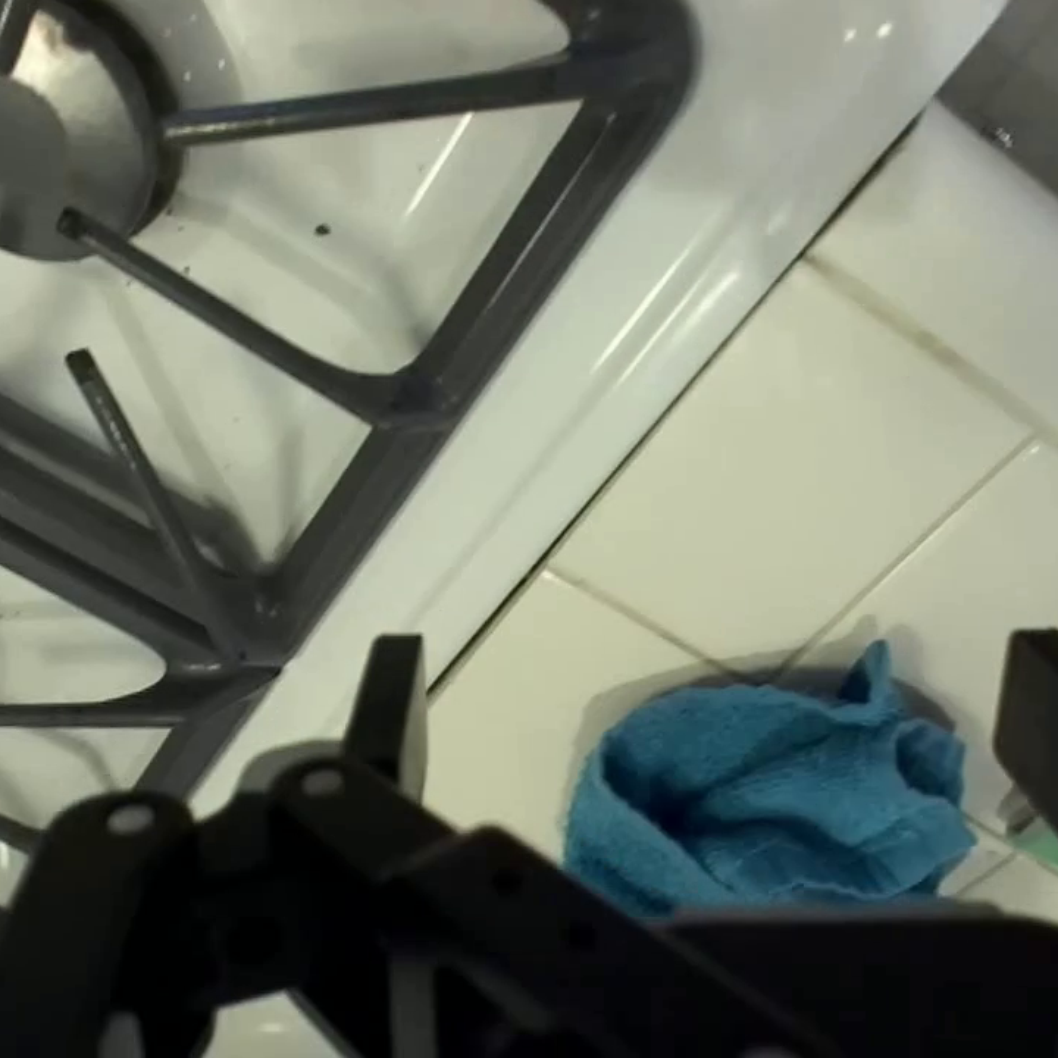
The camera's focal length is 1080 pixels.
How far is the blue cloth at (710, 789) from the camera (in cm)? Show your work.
True size ≈ 12.1 cm
Edge pixels: (571, 805), (961, 761)
Apparent size = √((961 − 571)² + (805 − 761)²) = 392 px
Depth = focal length × true size / apparent size = 1080 × 12.1 / 392 = 33.3 cm
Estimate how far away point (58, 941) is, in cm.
9.0
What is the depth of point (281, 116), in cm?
24.0
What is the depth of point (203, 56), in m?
0.285
